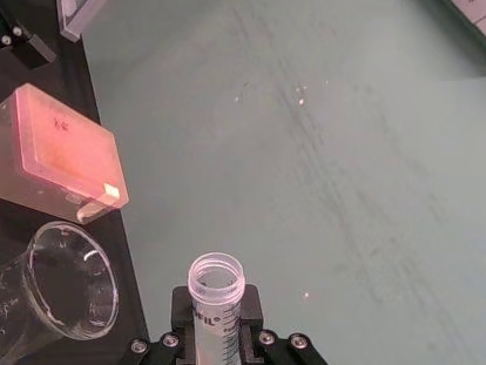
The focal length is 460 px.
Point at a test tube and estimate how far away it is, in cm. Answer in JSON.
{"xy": [215, 275], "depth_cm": 15.0}
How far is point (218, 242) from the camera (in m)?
0.833
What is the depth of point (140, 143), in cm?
100.7
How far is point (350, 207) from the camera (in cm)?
73.7
